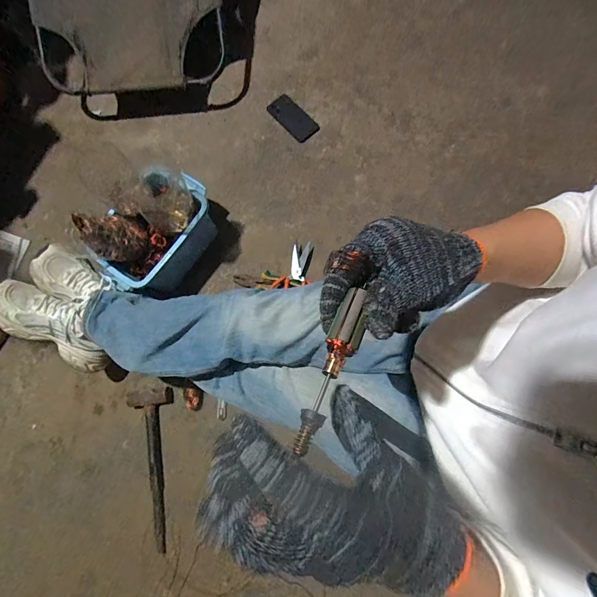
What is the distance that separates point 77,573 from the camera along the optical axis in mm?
790

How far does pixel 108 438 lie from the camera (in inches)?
32.67

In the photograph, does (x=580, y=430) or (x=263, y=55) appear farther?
(x=263, y=55)

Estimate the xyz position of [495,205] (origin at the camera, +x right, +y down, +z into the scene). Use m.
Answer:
(0.522, -0.247, 0.907)

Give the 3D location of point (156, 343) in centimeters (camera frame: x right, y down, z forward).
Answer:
(-26.9, 8.5, 64.9)

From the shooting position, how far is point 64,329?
2.256 feet

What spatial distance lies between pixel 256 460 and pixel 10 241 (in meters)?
1.10

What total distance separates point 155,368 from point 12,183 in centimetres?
72.9

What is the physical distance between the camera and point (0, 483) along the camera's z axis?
814mm

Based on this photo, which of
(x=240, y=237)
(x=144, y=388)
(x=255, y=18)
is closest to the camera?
(x=144, y=388)

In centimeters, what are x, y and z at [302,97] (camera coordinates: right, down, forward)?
(1.0, -56.0, 95.4)

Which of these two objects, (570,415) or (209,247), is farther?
(209,247)

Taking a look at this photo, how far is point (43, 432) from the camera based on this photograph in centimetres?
83.2

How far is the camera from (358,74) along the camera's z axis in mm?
948

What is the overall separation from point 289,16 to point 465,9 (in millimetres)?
491

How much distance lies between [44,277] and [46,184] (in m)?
0.39

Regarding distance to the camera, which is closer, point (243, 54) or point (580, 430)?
point (580, 430)

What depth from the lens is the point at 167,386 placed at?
32.89 inches

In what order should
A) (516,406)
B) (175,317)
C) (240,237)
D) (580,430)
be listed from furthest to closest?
(240,237) > (175,317) > (516,406) > (580,430)

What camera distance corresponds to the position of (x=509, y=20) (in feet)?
2.99

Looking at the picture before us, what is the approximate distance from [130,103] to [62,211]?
1.203 ft

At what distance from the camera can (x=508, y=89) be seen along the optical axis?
36.08 inches

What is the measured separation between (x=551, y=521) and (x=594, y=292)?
16.2 cm
